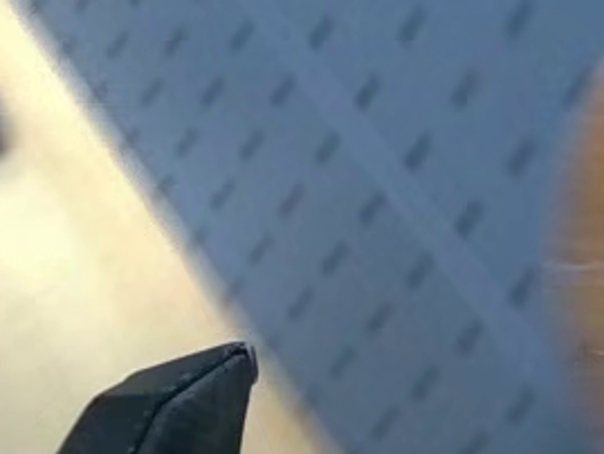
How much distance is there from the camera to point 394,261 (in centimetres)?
25.8

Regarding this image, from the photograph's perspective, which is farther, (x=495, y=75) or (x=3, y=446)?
(x=3, y=446)

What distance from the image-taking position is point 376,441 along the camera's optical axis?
0.278m

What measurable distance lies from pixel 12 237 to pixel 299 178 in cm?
10.2

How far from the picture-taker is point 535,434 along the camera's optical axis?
233mm

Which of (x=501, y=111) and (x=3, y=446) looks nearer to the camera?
(x=501, y=111)

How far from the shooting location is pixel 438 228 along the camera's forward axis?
243mm

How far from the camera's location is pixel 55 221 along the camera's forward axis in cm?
32.6

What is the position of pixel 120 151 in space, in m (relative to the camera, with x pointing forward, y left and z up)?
(0.344, 0.064, 0.027)

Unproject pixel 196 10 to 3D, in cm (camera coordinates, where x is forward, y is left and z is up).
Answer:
(29.8, 3.2, 6.8)

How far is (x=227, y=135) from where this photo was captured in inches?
11.78

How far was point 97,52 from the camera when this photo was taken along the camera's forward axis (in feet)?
1.116

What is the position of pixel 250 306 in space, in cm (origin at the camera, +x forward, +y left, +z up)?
(30.8, 1.7, -2.7)

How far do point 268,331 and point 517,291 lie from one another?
10.2 centimetres

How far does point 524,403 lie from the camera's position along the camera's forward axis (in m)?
0.234

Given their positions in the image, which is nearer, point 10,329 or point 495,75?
point 495,75

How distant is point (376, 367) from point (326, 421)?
0.032 metres

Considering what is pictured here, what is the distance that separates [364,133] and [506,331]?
0.069 meters

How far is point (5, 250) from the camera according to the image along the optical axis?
310mm

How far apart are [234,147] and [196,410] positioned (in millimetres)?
214

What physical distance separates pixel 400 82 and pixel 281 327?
0.097 metres
